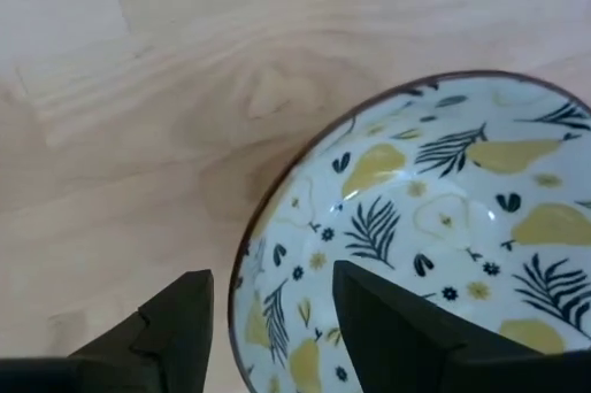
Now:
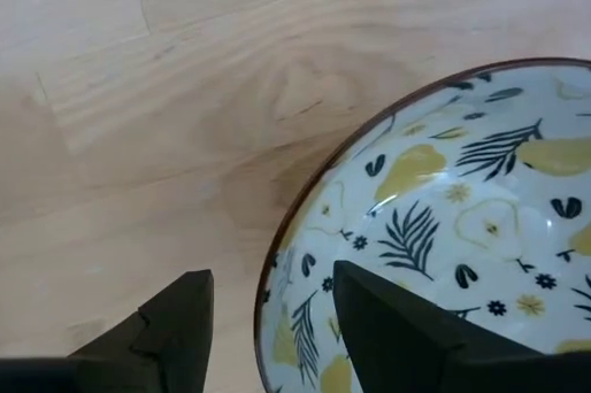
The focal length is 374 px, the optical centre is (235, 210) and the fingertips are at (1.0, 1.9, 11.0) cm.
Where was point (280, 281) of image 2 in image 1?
[252, 269]
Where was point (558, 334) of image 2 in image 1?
[500, 316]
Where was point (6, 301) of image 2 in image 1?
out of view
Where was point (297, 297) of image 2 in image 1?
[268, 284]
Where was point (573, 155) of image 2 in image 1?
[513, 156]
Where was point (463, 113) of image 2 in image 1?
[418, 116]
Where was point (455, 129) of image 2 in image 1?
[412, 130]
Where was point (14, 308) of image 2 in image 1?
out of view
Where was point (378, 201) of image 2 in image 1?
[344, 196]
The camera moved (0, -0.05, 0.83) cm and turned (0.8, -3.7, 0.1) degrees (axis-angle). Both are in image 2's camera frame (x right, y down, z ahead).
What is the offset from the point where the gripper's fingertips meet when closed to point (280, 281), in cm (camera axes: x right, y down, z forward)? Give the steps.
Same point in image 1: (252, 269)
Lens distortion: small
With the camera's turn undone = (252, 269) rotated by (-0.8, 3.7, -0.1) degrees = (276, 275)
Parallax in y = 275 − 281 = -6 px, too small to triangulate
Depth by eye ≈ 10.7 cm
Right of the camera = (x − centre x) × depth ÷ focal length = (280 − 235) × 10.7 ÷ 374 = 1.3 cm
Down from the camera = (y − centre y) × depth ÷ focal length = (281 − 210) × 10.7 ÷ 374 = 2.0 cm
From the fingertips = (right, down, depth) − fingertips = (1.3, 2.0, 10.7) − (1.0, 1.9, 11.0) = (0.3, 0.1, -0.3) cm
Would closing now pinch that exact spot? yes
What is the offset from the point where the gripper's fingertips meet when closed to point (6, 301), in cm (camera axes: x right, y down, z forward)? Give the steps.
Same point in image 1: out of view, so can't triangulate
Depth by eye ≈ 17.4 cm
Right of the camera ≈ -10.8 cm
Down from the camera ≈ 4.3 cm
From the fingertips = (right, down, depth) − fingertips = (-10.8, 4.3, 17.4) − (1.0, 1.9, 11.0) = (-11.8, 2.4, 6.4) cm
Would closing now pinch that exact spot? no
